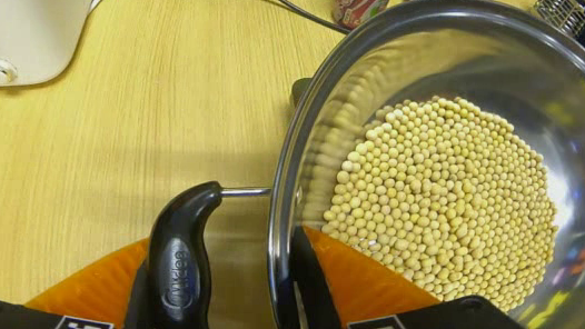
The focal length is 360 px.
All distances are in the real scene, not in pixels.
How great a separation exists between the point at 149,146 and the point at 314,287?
0.200 meters

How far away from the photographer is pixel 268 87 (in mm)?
307

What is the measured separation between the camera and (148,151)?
0.259m

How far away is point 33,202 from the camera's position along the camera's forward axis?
0.219 meters

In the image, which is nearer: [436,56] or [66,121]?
[436,56]

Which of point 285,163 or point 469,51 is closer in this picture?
point 285,163

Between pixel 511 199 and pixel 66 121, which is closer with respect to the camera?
pixel 511 199

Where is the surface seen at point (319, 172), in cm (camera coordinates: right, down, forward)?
(1.4, 0.5, 17.6)

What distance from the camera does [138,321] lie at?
3.40 inches

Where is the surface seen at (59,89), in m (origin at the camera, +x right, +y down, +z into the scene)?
(-0.211, -0.068, 0.266)

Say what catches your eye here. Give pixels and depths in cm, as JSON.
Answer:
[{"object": "steel pot", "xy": [466, 182], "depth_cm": 19.9}]

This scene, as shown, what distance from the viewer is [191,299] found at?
0.359ft

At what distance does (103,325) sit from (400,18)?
185mm

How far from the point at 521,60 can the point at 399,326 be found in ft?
0.659

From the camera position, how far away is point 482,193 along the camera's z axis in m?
0.199

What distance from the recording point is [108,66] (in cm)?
28.7

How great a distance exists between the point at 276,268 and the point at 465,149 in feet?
0.495

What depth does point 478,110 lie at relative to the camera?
0.717 feet
